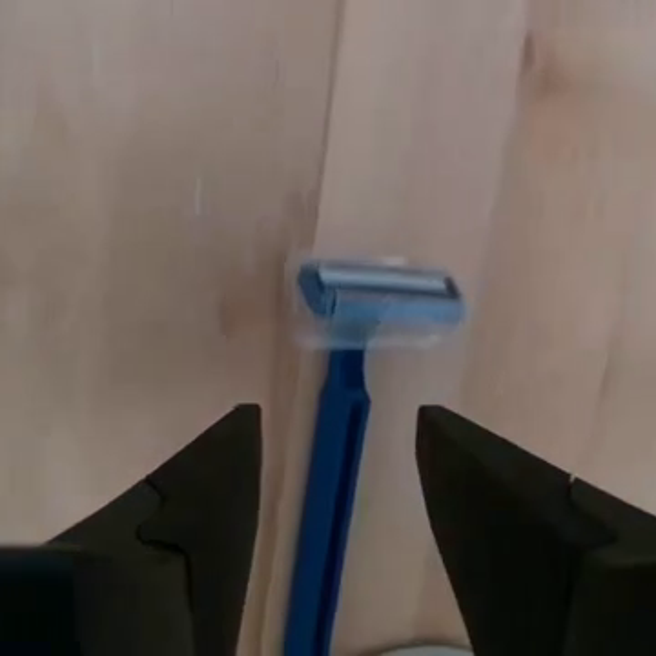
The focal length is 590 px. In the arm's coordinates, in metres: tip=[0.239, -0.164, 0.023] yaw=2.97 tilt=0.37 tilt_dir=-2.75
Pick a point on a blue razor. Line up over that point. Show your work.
Blue razor: pixel (352, 365)
Going straight down, the gripper lands at: (287, 392)
Gap right in the image ≈ 0.015 m
Gap up in the image ≈ 0.006 m
Image right, in the arm's axes = (cos(yaw), sin(yaw)) = (cos(2.97), sin(2.97)) = (-0.985, 0.171)
Image up, in the arm's axes = (-sin(yaw), cos(yaw)) = (-0.171, -0.985)
Move = gap right × image right + gap up × image up = 0.015 × (-0.985, 0.171) + 0.006 × (-0.171, -0.985) = (-0.016, -0.003) m
Target = tip + move = (0.239, -0.164) + (-0.016, -0.003) = (0.223, -0.167) m
Distance to move = √((-0.016)² + (-0.003)²) = 0.016 m
Already lined up (within 0.02 m)? 0.016 < 0.02, so yes
